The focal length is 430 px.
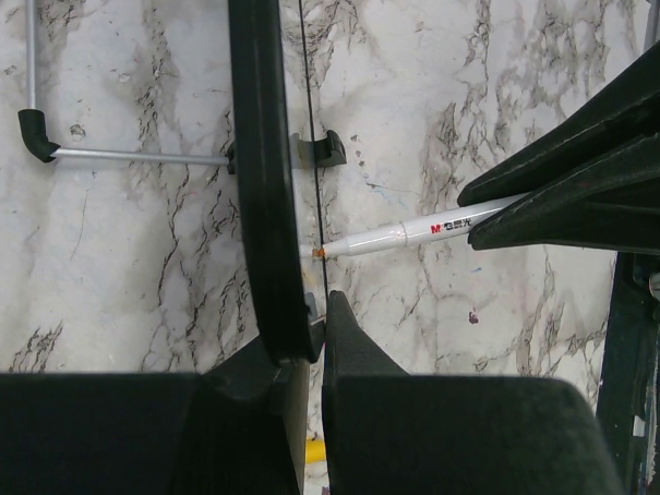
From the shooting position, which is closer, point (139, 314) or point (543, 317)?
point (139, 314)

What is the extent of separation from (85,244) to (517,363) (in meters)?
0.296

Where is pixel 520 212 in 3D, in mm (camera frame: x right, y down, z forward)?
(64, -12, 141)

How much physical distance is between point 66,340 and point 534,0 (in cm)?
47.5

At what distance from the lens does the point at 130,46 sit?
0.246 m

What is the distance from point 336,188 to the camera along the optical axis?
284 millimetres

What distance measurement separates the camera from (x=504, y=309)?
0.320 metres

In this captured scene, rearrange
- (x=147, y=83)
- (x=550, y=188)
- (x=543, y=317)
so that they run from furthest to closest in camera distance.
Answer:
1. (x=543, y=317)
2. (x=147, y=83)
3. (x=550, y=188)

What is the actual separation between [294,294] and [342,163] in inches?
8.79

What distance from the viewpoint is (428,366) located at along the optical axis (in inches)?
11.25

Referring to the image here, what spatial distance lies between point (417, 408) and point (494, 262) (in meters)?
0.317

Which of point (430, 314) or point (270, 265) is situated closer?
point (270, 265)

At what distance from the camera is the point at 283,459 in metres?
0.068

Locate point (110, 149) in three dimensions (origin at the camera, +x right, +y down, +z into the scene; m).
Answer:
(-0.119, -0.053, 0.234)

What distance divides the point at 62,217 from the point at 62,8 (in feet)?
0.388

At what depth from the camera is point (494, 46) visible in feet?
1.215

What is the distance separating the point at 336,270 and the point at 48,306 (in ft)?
0.511

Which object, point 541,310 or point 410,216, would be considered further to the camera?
point 541,310

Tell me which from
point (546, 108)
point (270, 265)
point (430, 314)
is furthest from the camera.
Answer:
point (546, 108)

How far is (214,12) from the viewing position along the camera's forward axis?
0.270 m

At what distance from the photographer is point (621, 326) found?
0.367 metres

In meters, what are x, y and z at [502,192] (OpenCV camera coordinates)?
(0.063, -0.020, 0.154)

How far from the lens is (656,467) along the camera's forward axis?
34.8cm
